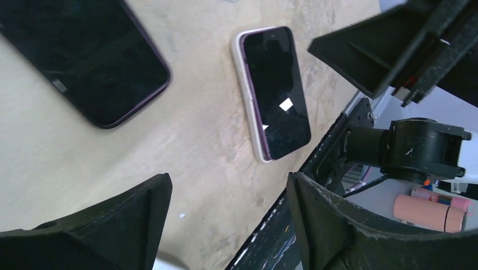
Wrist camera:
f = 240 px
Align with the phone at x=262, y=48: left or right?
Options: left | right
right

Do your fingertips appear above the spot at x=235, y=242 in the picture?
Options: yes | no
yes

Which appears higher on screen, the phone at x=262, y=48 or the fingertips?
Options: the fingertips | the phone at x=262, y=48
the phone at x=262, y=48

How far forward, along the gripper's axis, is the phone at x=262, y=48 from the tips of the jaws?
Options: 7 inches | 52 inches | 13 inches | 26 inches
7 inches

